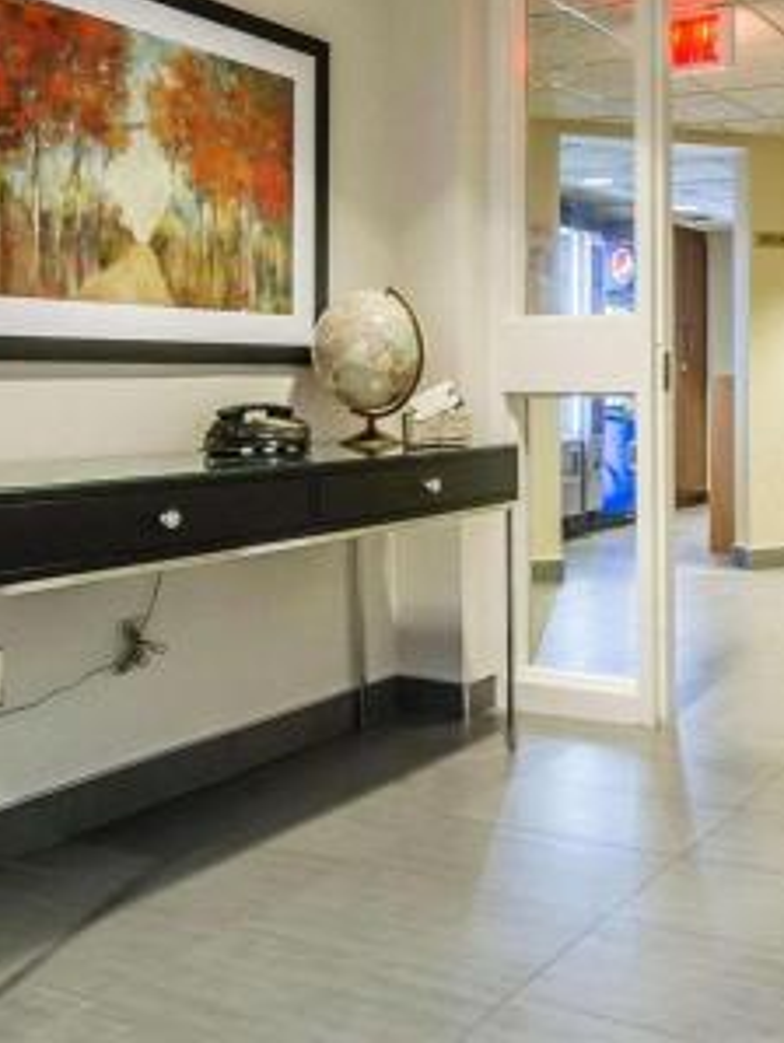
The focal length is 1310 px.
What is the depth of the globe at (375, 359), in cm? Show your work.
Edges: (368, 288), (368, 452)
Actual size across the view ≈ 40.6 cm
Size in pixels = 452 - 288 = 164 px
Depth = focal length * actual size / size in pixels = 1310 * 40.6 / 164 = 324.3 cm
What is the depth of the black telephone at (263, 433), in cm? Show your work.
Edges: (203, 436), (311, 433)
Actual size across the view ≈ 23.7 cm
Size in pixels = sqrt((311 - 203)^2 + (436 - 433)^2) = 108 px
Depth = focal length * actual size / size in pixels = 1310 * 23.7 / 108 = 287.5 cm
